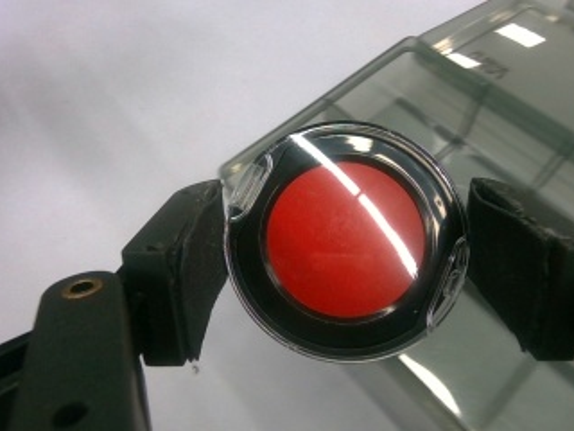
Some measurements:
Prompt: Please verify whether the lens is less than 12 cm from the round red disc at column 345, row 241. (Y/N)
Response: Y.

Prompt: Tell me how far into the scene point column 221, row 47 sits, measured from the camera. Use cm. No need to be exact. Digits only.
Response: 28

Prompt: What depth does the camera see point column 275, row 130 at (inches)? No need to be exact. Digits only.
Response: 9

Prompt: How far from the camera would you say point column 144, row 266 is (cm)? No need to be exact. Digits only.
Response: 7

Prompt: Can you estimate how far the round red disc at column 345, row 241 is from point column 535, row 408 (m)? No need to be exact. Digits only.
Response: 0.13

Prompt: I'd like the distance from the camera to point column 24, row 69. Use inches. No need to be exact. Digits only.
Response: 11

